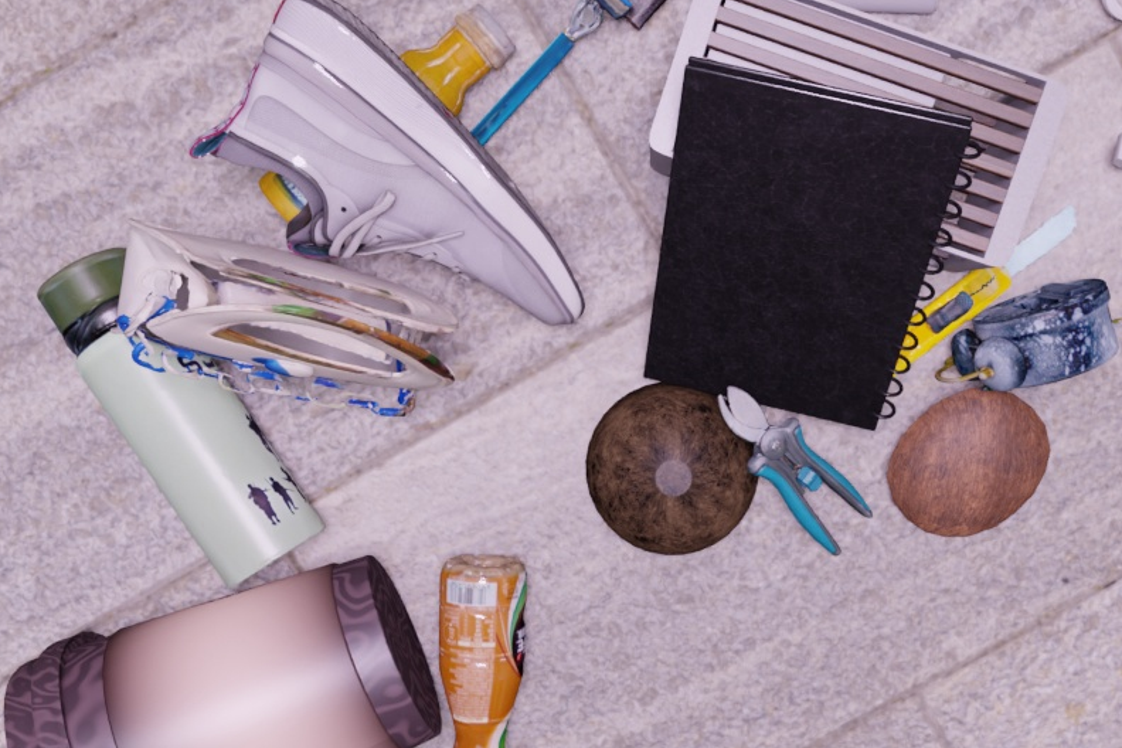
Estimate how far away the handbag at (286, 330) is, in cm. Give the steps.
Endpoints: (117, 308), (452, 372)
Actual span ~ 20.5 cm
Apparent span = sqrt((452 - 117)**2 + (372 - 308)**2) = 341 px
Focal length ~ 1300 px
Depth = focal length * actual span / apparent span = 1300 * 20.5 / 341 = 78.2 cm
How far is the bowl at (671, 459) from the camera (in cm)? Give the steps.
Endpoints: (585, 477), (757, 478)
Actual span ~ 11.6 cm
Apparent span = sqrt((757 - 585)**2 + (478 - 477)**2) = 172 px
Depth = focal length * actual span / apparent span = 1300 * 11.6 / 172 = 87.7 cm
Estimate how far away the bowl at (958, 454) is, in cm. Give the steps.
Endpoints: (887, 463), (1048, 462)
Actual span ~ 10.9 cm
Apparent span = sqrt((1048 - 887)**2 + (463 - 462)**2) = 161 px
Depth = focal length * actual span / apparent span = 1300 * 10.9 / 161 = 88.0 cm
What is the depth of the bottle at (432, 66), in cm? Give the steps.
Endpoints: (265, 198), (505, 31)
Actual span ~ 19.1 cm
Apparent span = sqrt((505 - 265)**2 + (198 - 31)**2) = 292 px
Depth = focal length * actual span / apparent span = 1300 * 19.1 / 292 = 85.0 cm
